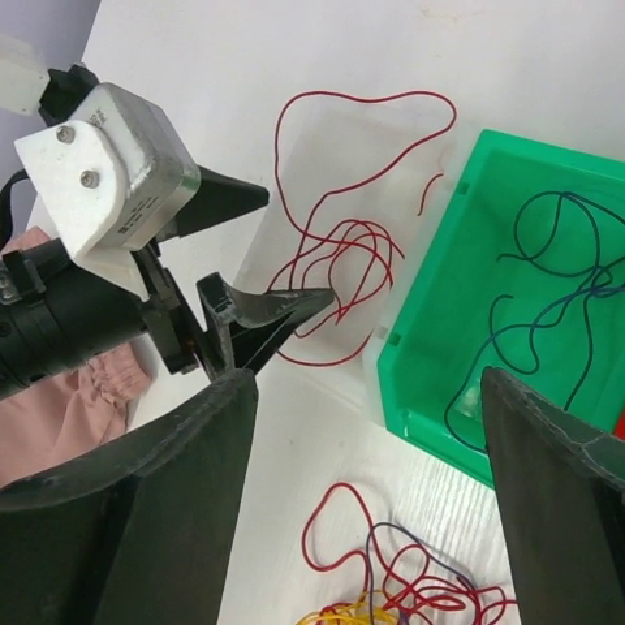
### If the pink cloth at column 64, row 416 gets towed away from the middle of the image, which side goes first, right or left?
left

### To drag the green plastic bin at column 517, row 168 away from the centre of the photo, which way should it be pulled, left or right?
right

